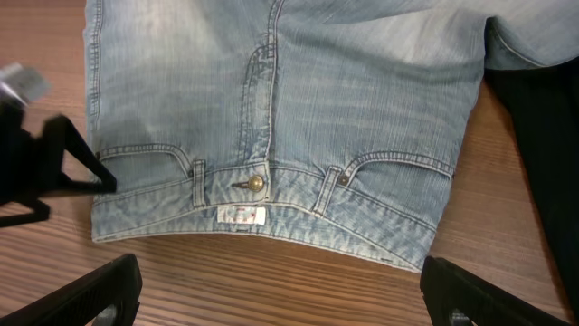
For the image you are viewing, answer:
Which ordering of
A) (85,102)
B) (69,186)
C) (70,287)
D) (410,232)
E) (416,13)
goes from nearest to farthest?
1. (70,287)
2. (69,186)
3. (410,232)
4. (416,13)
5. (85,102)

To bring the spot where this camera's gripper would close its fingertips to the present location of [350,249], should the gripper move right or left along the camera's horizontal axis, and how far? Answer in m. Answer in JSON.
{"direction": "right", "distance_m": 0.062}

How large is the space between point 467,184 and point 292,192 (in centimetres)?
17.8

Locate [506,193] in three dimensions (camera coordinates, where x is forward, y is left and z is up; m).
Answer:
(0.292, -0.220, -0.031)

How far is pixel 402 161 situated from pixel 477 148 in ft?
0.274

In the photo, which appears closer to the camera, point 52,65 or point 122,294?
point 122,294

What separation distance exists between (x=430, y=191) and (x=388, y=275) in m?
0.092

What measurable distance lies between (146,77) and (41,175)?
0.591ft

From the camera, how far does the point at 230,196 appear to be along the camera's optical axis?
1.001ft

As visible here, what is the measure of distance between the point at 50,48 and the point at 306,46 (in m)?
0.330

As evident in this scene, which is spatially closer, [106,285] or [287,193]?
[106,285]

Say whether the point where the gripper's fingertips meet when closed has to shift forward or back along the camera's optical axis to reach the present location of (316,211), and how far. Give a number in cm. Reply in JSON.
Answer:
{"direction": "forward", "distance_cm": 20.1}

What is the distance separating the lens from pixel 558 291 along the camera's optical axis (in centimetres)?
27.0

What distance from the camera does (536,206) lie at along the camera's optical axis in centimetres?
28.7

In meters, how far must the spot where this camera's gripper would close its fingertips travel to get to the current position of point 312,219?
0.203

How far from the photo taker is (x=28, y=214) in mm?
272

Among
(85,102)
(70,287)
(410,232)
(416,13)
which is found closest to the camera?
(70,287)

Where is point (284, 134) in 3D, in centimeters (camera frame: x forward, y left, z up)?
(31.6, 0.2, 3.0)

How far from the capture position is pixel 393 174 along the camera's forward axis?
11.70 inches

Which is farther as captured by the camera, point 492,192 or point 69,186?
point 492,192

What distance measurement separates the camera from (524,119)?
29.9cm

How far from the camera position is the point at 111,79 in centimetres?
34.7

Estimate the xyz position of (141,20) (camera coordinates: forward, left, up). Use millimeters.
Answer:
(355, 177, 173)

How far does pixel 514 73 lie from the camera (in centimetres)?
30.7

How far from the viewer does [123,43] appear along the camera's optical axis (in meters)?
0.354

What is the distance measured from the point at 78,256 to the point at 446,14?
0.467 m

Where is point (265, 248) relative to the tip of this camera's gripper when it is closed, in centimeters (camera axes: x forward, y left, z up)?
(20.4, 2.1, -5.3)
